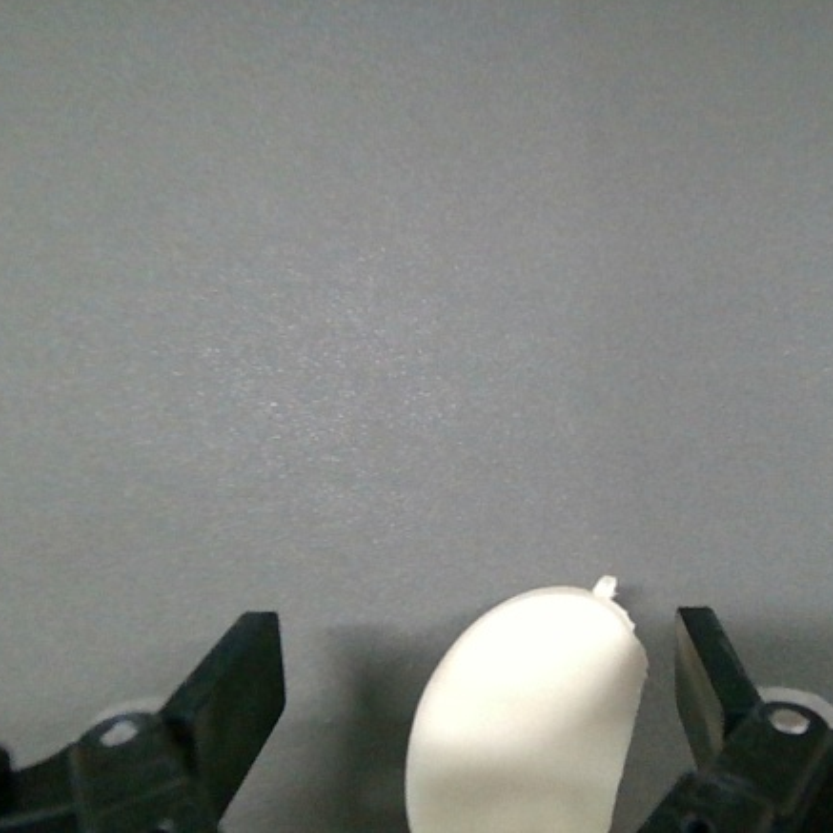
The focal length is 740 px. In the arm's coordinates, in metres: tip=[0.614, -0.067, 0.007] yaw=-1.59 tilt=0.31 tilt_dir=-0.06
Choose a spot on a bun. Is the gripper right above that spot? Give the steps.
Bun: pixel (527, 713)
Where the gripper would land: (481, 663)
Offset right in the picture ≈ 0.010 m
Offset up in the picture ≈ -0.008 m
Picture right, in the arm's axes = (cos(yaw), sin(yaw)) = (cos(-1.59), sin(-1.59)) = (-0.019, -1.000)
Picture up, in the arm's axes = (-sin(yaw), cos(yaw)) = (1.000, -0.019)
Move = offset right × picture right + offset up × picture up = 0.010 × (-0.019, -1.000) + (-0.008) × (1.000, -0.019) = (-0.008, -0.010) m
Goal = tip + move = (0.614, -0.067) + (-0.008, -0.010) = (0.606, -0.077) m
Distance to move = √((-0.008)² + (-0.010)²) = 0.013 m
Lined up (within 0.02 m)? 0.013 < 0.02, so yes
